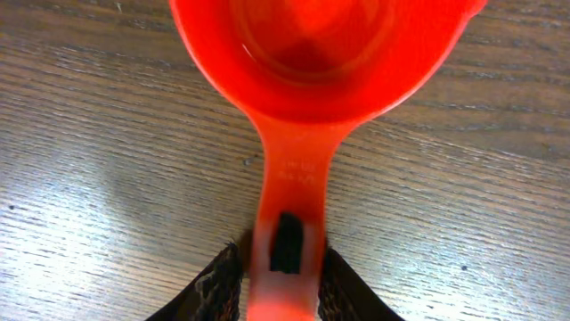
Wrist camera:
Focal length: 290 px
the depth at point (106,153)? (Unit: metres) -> 0.094
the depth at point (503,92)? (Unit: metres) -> 0.086
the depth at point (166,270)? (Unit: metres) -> 0.102
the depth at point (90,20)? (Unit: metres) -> 0.086
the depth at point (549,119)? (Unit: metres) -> 0.087
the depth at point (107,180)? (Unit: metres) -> 0.096
